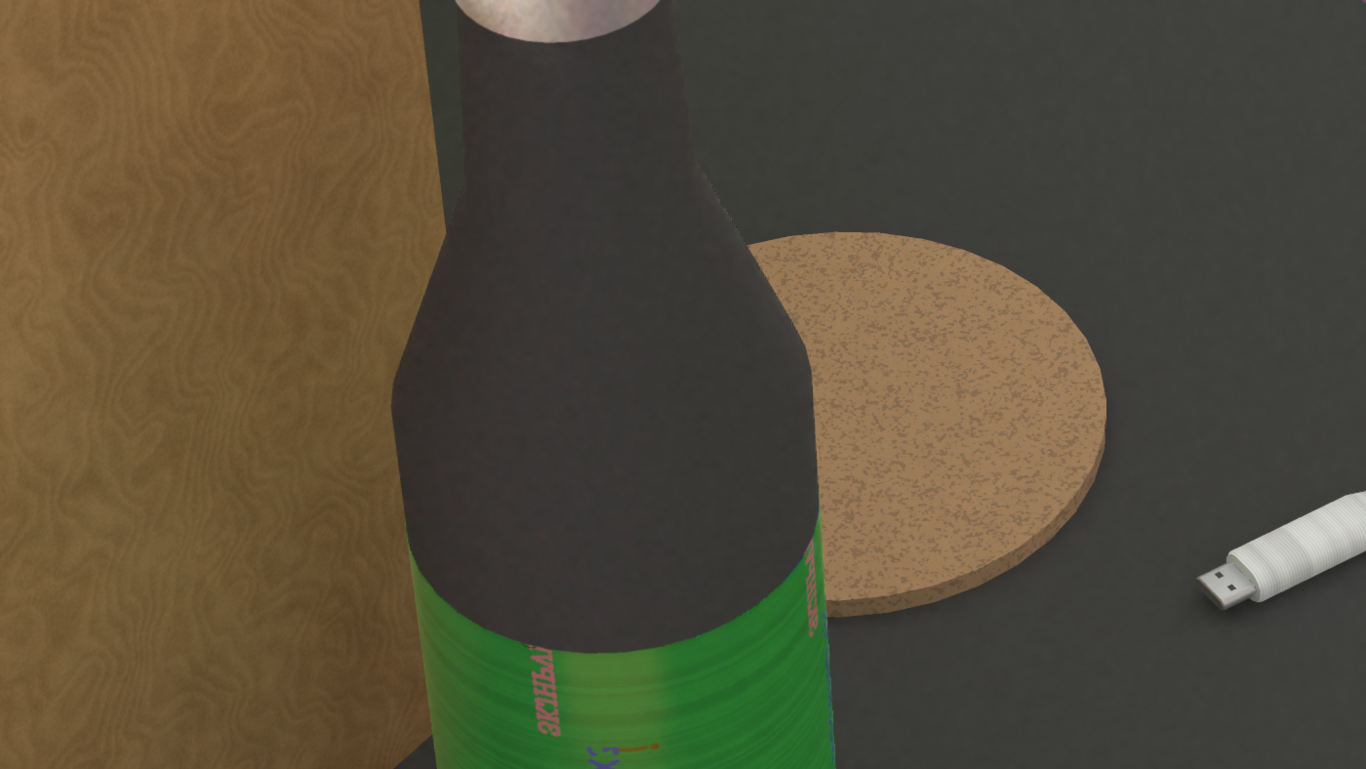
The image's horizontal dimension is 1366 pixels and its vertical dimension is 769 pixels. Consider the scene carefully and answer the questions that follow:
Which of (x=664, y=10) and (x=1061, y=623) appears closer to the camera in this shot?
(x=664, y=10)

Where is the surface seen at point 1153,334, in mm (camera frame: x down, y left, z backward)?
(-9, -84, -999)

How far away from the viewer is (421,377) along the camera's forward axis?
30.74 inches

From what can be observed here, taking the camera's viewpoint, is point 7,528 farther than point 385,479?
No

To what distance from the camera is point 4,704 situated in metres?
0.84

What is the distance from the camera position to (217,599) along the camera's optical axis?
870 mm

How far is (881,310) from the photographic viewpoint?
3.287 ft

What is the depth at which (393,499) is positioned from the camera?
89.8 cm

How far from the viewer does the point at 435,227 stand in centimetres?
87.6

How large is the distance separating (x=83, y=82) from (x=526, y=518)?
0.09m

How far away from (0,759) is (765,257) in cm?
22.4

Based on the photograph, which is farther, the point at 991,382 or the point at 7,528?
the point at 991,382

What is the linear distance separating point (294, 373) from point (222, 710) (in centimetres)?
5.9

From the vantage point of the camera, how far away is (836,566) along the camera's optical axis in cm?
95.5

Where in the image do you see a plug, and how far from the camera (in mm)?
(1289, 553), 947 mm

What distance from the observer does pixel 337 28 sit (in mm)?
833

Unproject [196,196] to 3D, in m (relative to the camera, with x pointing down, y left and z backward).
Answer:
(-0.028, 0.072, -0.822)

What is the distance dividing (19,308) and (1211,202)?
0.972 ft
